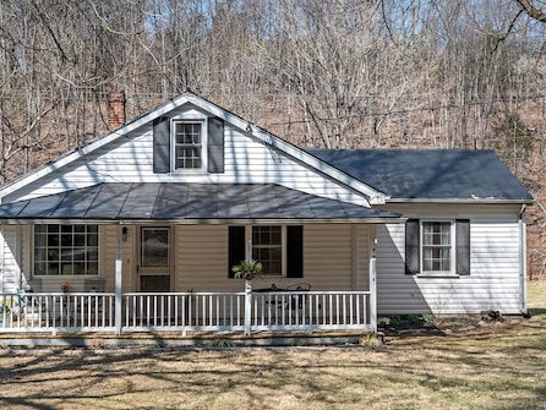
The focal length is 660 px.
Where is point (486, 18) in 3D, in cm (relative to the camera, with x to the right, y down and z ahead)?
(590, -515, 1872)

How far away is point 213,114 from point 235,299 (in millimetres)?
4481

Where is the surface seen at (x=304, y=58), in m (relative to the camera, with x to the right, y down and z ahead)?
(1.49, -7.05, 31.93)

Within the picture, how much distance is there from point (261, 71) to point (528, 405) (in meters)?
27.6

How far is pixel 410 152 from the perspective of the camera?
20.2m

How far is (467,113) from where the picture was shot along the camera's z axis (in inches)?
1584

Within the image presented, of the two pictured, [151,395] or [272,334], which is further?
[272,334]

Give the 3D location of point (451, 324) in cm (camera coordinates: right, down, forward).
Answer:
(450, 304, 1716)

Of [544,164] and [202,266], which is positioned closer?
[202,266]

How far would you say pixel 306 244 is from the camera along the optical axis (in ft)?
53.7

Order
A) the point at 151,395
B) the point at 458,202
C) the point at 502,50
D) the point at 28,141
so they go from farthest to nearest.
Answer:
the point at 502,50, the point at 28,141, the point at 458,202, the point at 151,395

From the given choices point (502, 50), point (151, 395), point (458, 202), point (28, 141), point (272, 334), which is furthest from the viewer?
point (502, 50)

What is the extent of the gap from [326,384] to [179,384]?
7.71 feet

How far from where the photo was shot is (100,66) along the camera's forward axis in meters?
8.87

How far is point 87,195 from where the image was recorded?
14.7m

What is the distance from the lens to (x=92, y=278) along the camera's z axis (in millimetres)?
15697

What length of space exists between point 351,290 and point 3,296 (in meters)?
7.97

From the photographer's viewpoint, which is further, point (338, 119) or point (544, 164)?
point (544, 164)

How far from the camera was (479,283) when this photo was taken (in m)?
18.0

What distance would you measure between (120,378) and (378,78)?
999 inches

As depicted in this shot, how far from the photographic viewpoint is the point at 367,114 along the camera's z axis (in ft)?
106

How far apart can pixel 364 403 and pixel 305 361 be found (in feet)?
10.5

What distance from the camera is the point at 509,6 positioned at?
12190 millimetres
